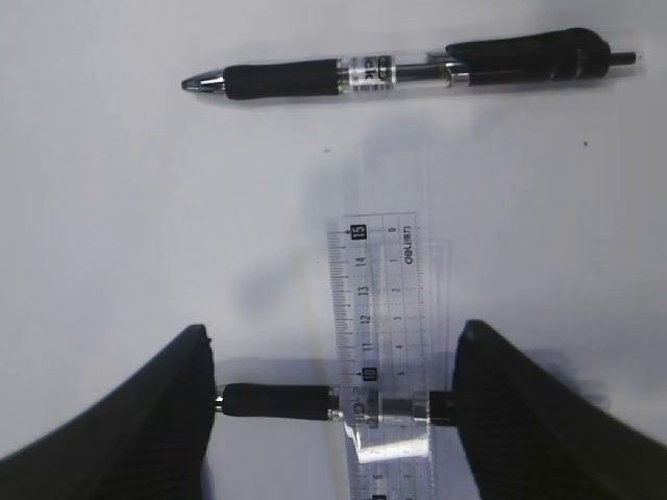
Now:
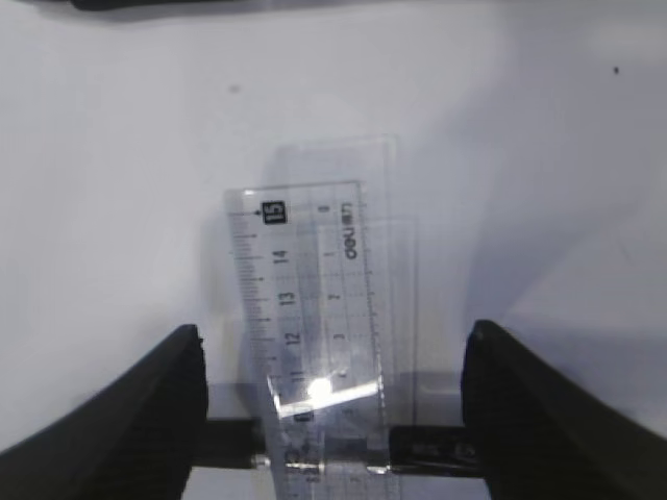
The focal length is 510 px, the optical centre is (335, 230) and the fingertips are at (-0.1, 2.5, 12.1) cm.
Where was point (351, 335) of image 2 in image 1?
[406, 317]
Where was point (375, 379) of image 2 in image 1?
[421, 350]
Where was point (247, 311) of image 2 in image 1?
[334, 299]
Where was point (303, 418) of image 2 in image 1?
[369, 378]
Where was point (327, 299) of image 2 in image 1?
[391, 291]
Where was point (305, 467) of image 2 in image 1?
[368, 417]
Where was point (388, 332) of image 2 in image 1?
[429, 320]
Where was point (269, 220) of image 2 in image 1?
[355, 237]
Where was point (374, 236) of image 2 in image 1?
[422, 251]
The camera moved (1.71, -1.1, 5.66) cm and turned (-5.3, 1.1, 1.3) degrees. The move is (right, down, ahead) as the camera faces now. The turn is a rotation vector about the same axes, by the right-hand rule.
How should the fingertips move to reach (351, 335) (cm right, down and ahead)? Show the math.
Same point in image 1: (406, 317)
Lens distortion: small
Corrected for the turn = (406, 317) rotated by (5.3, -1.1, -1.3) degrees = (397, 267)
Parallax in y = 267 − 335 = -68 px
Pixels from centre = 267 − 230 = 37 px
Depth = (focal length × move down − pixels from centre × move ahead) / parallax = (510 × (-1.1) − 37 × 5.66) / (-68) = (-561 − 209.42) / (-68) = -770.42 / (-68) = 11.3 cm
Right of the camera = (x − centre x) × depth / focal length = (351 − 335) × 11.3 / 510 = 0.4 cm
Down from the camera = (y − centre y) × depth / focal length = (335 − 230) × 11.3 / 510 = 2.3 cm
Offset = (right, down, depth) − fingertips = (0.4, 2.3, 11.3) − (-0.1, 2.5, 12.1) = (0.5, -0.2, -0.8) cm
Would closing now pinch that exact spot? yes
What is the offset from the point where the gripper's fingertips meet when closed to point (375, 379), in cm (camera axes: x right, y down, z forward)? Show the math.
Same point in image 1: (421, 350)
Lens distortion: small
Corrected for the turn = (421, 350) rotated by (5.3, -1.1, -1.3) degrees = (412, 299)
Parallax in y = 299 − 379 = -80 px
Pixels from centre = 299 − 230 = 69 px
Depth = (focal length × move down − pixels from centre × move ahead) / parallax = (510 × (-1.1) − 69 × 5.66) / (-80) = (-561 − 390.54) / (-80) = -951.54 / (-80) = 11.9 cm
Right of the camera = (x − centre x) × depth / focal length = (375 − 335) × 11.9 / 510 = 0.9 cm
Down from the camera = (y − centre y) × depth / focal length = (379 − 230) × 11.9 / 510 = 3.5 cm
Offset = (right, down, depth) − fingertips = (0.9, 3.5, 11.9) − (-0.1, 2.5, 12.1) = (1.0, 1.0, -0.2) cm
Would closing now pinch that exact spot? yes
